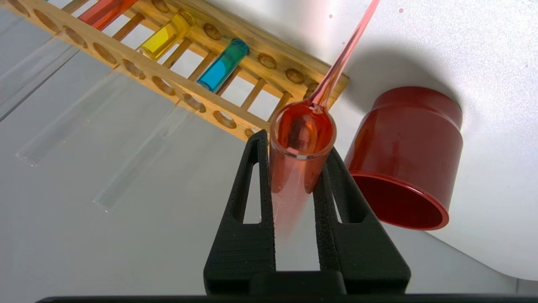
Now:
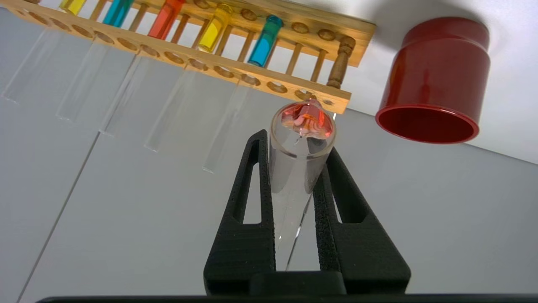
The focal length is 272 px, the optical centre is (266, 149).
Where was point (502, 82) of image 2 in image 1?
[462, 170]
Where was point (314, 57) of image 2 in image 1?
[276, 98]
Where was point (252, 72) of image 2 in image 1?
[198, 94]
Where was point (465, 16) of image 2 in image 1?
[442, 91]
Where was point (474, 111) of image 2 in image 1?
[445, 196]
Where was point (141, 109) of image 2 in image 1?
[65, 110]
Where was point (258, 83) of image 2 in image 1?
[203, 110]
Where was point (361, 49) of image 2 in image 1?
[329, 100]
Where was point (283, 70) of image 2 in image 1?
[238, 102]
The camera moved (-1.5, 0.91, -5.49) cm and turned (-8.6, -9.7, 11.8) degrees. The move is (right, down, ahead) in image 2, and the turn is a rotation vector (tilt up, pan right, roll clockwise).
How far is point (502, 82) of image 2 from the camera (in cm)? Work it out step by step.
Match in image 1: (462, 170)
Lens distortion: small
With the camera's turn undone = (462, 170) rotated by (8.6, 9.7, -11.8) degrees = (541, 77)
Disparity in x = 541 - 502 = 39 px
Pixels from centre = 541 - 266 = 275 px
Depth = (focal length * move right - pixels from centre * move ahead) / disparity = (272 * (-1.5) - 275 * (-5.49)) / 39 = (-408 - (-1509.75)) / 39 = 1101.75 / 39 = 28.2 cm
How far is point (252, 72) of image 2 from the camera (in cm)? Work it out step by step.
Match in image 1: (198, 94)
Lens distortion: small
With the camera's turn undone = (198, 94) rotated by (8.6, 9.7, -11.8) degrees = (229, 63)
Disparity in x = 229 - 252 = -23 px
Pixels from centre = 229 - 266 = -37 px
Depth = (focal length * move right - pixels from centre * move ahead) / disparity = (272 * (-1.5) - (-37) * (-5.49)) / (-23) = (-408 - 203.13) / (-23) = -611.13 / (-23) = 26.6 cm
